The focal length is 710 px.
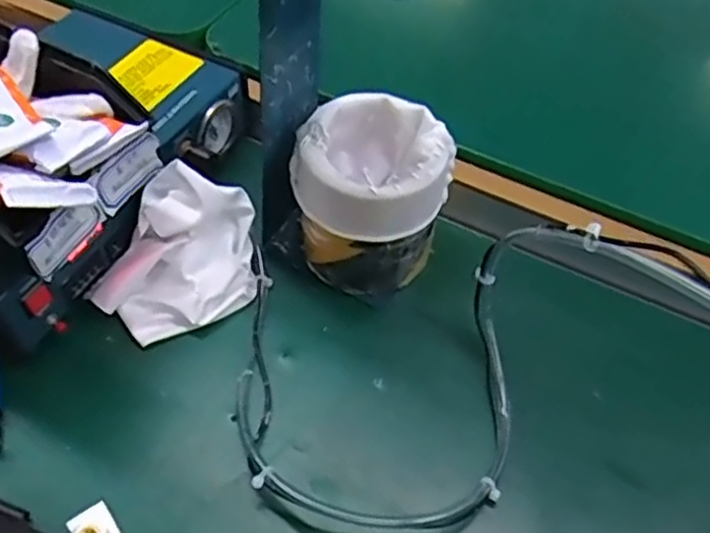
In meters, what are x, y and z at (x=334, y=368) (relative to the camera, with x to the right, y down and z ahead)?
(-0.012, 0.062, 0.427)

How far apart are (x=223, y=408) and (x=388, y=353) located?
104 mm

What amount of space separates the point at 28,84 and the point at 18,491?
21.5 centimetres

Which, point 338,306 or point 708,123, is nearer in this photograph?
point 338,306

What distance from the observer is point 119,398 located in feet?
1.340

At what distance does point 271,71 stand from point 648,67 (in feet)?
2.358

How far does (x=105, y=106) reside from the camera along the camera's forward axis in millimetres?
380

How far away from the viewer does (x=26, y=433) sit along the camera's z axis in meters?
0.391

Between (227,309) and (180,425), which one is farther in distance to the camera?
(227,309)

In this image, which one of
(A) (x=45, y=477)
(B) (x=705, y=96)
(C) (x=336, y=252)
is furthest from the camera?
(B) (x=705, y=96)

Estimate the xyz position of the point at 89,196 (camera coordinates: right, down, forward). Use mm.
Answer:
(-129, -34, 345)

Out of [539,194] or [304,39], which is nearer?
[304,39]

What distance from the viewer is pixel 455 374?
42.7cm

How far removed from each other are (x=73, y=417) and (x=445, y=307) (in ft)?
0.769

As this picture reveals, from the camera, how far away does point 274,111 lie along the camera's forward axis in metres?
0.396

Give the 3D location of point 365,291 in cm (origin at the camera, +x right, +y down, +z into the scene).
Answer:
(0.7, 1.6, 45.2)

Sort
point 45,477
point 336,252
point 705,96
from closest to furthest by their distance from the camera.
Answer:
point 45,477 → point 336,252 → point 705,96

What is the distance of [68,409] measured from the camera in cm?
40.2

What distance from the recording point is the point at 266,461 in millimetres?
384

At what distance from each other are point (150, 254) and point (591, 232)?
26.3 cm

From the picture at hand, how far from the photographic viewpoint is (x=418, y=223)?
41.7 centimetres

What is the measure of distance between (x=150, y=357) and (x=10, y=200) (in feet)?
0.469

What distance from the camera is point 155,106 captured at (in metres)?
0.477
